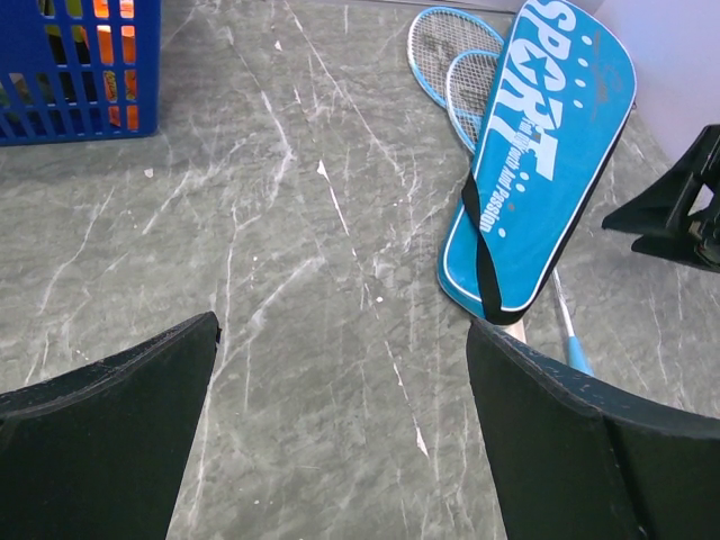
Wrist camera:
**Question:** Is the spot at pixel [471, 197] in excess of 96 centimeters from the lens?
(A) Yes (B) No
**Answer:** (B) No

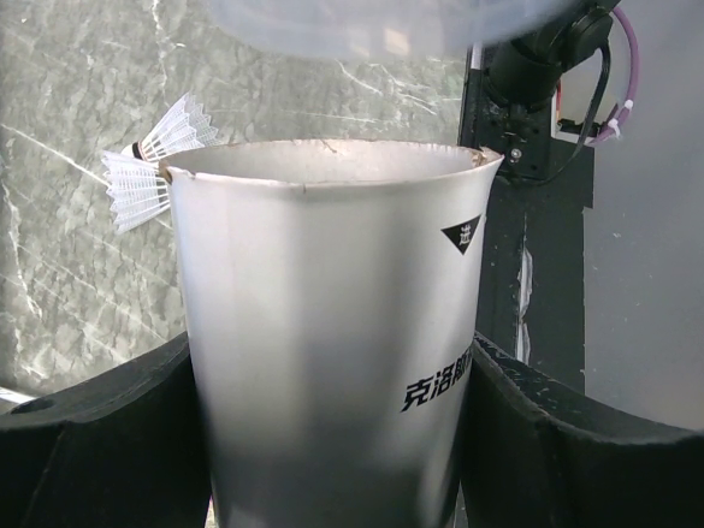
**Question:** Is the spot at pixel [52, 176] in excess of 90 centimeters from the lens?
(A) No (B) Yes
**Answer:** (A) No

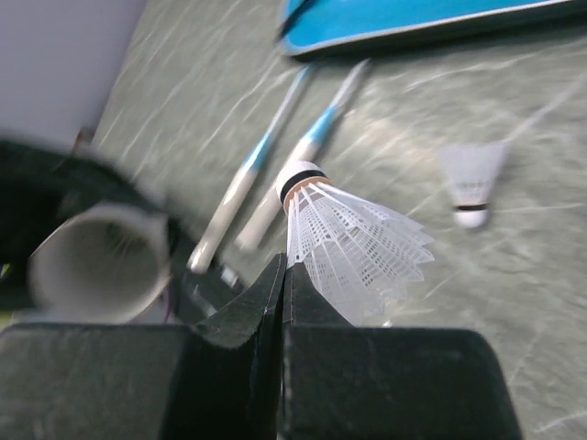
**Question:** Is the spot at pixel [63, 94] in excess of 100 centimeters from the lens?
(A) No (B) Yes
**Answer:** (A) No

